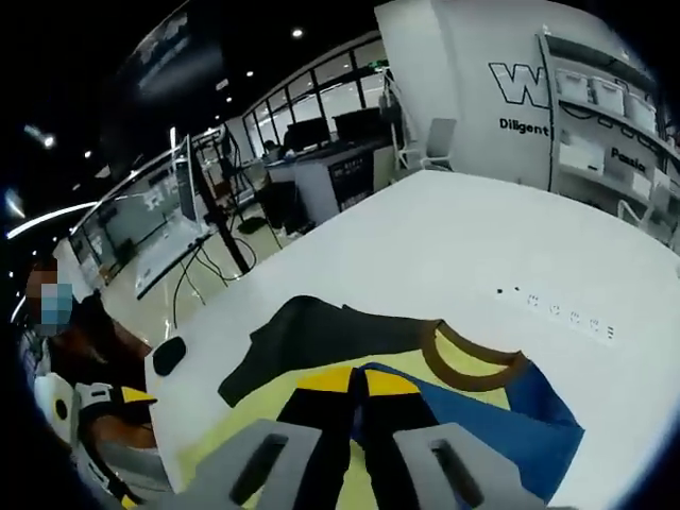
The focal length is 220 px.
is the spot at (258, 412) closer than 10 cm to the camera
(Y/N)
N.
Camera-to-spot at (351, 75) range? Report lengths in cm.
I'd say 263 cm.
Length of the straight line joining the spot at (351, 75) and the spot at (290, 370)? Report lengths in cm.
My estimate is 396 cm.
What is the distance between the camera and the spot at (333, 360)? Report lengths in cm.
27 cm.
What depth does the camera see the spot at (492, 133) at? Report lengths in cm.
Depth: 165 cm.
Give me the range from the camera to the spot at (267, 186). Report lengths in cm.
Roughly 241 cm from the viewpoint.
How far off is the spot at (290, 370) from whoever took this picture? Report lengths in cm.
It's 27 cm away.
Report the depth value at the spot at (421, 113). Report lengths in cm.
The depth is 180 cm.
